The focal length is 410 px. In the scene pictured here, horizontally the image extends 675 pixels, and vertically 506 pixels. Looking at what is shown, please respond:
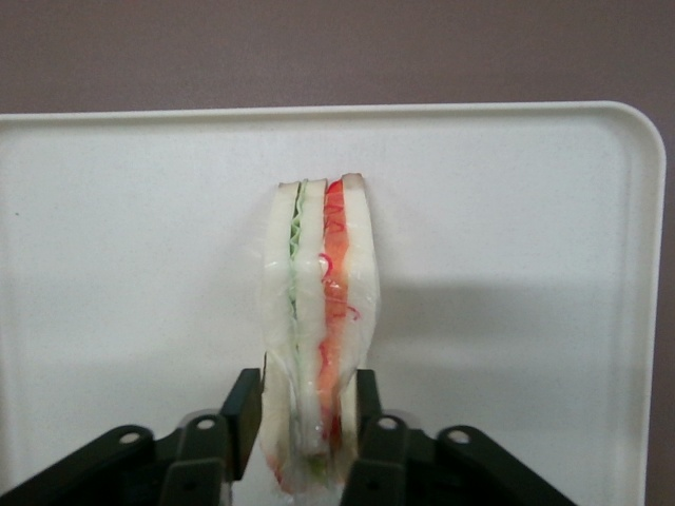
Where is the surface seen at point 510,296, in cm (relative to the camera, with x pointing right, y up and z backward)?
(9.7, -2.2, -23.2)

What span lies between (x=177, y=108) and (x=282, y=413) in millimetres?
171

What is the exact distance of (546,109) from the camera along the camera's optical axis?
0.220 meters

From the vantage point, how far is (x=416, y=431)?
0.398ft

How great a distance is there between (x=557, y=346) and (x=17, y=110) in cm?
33.1

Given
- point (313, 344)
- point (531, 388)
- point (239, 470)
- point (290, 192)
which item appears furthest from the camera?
point (531, 388)

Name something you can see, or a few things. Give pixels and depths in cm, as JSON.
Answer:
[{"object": "sandwich", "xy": [320, 316], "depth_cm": 16.4}]

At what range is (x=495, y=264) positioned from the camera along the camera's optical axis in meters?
0.230

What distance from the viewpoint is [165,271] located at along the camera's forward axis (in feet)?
0.761

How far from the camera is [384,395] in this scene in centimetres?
23.8

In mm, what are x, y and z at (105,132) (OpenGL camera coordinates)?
(-129, 70, -224)

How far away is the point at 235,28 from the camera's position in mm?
220

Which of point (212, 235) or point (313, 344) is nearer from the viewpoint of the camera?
point (313, 344)

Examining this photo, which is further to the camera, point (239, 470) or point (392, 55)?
point (392, 55)

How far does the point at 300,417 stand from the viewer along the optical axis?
0.514ft

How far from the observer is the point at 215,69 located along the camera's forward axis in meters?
0.222

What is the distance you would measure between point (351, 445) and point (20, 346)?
20.8 centimetres

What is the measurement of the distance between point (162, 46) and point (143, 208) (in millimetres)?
88
